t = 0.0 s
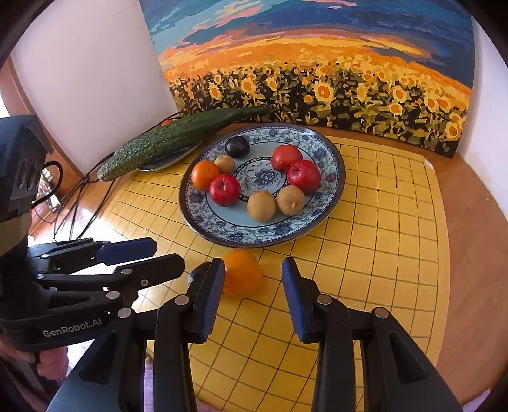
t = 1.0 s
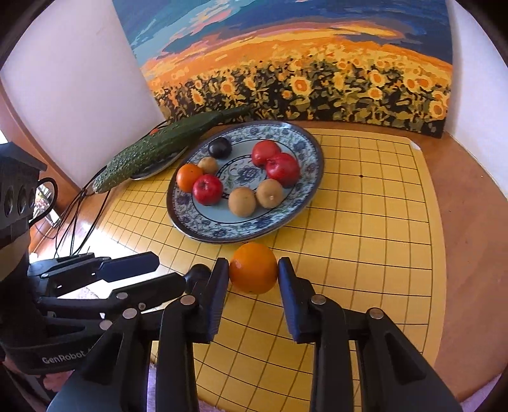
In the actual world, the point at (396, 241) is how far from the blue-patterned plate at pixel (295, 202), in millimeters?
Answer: 96 mm
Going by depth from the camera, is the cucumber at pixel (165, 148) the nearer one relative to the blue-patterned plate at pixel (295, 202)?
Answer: nope
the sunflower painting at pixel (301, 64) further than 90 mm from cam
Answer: yep
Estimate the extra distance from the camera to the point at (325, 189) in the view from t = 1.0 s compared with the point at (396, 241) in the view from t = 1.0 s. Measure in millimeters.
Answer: 48 mm
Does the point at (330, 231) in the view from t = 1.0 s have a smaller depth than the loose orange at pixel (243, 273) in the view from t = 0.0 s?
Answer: nope
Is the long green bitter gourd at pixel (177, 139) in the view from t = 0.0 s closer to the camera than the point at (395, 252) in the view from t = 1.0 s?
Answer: nope
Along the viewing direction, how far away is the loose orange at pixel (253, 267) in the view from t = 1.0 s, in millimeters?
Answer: 112 mm
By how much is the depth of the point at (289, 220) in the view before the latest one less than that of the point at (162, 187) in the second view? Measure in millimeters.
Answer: 89 mm
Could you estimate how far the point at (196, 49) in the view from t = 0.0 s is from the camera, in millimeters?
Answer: 212 mm
